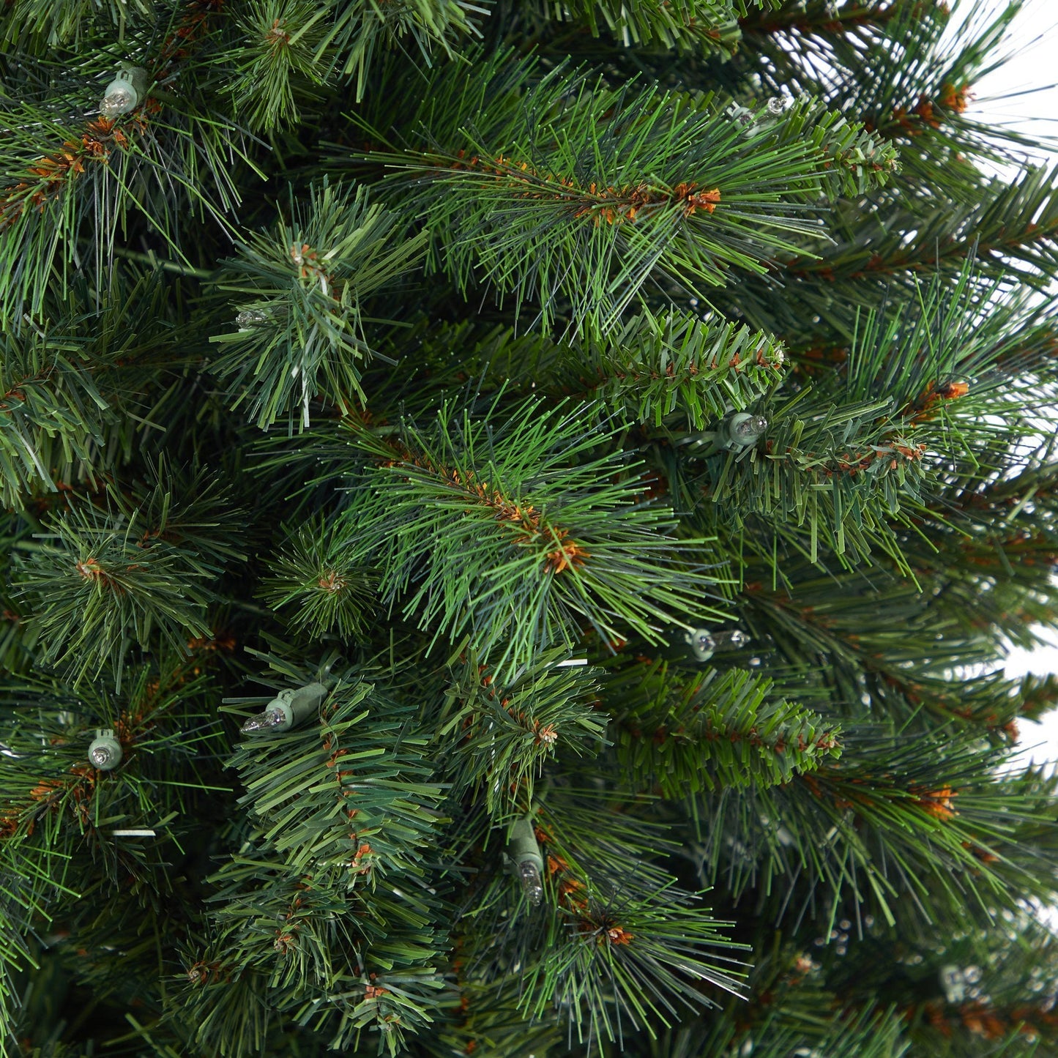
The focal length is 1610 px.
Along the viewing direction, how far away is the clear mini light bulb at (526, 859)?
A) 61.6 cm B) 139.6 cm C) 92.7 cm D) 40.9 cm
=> A
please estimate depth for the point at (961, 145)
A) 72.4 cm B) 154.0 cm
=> A
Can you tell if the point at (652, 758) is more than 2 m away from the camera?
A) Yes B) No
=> B
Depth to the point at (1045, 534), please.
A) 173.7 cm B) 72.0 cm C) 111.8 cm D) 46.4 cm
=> B
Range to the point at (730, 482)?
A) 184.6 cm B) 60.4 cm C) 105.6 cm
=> B
